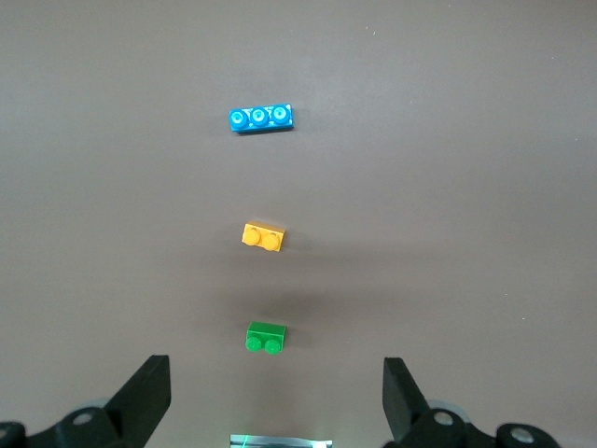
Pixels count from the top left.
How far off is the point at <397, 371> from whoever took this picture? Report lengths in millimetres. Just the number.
134
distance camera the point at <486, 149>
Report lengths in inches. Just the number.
22.7
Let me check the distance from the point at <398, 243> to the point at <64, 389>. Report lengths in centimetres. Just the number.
68.2
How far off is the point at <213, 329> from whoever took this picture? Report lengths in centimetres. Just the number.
64.9
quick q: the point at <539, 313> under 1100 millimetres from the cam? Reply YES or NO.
YES
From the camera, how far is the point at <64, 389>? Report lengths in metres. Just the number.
0.684
